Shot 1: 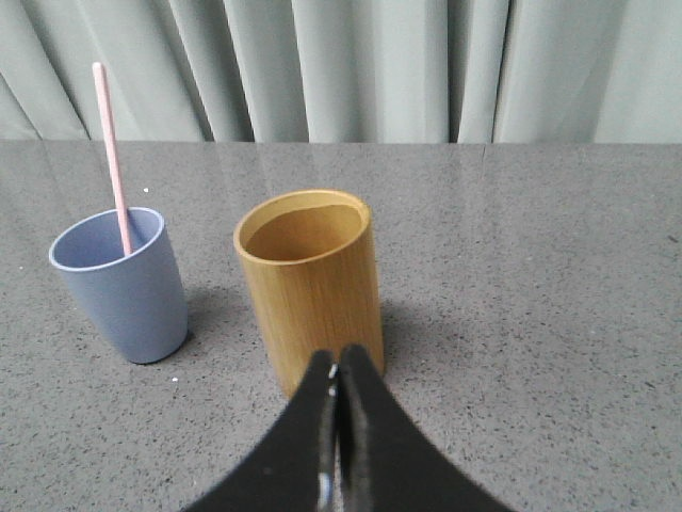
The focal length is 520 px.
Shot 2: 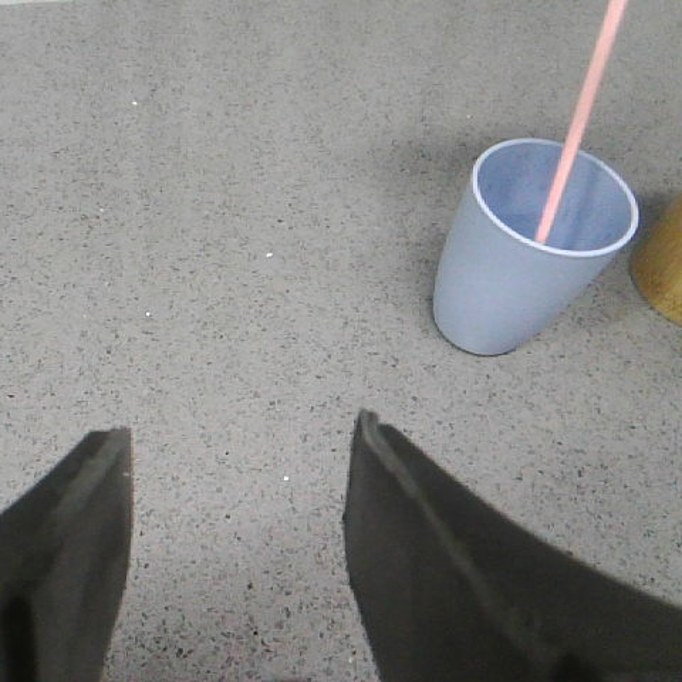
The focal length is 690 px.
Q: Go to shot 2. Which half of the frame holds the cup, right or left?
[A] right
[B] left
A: [A]
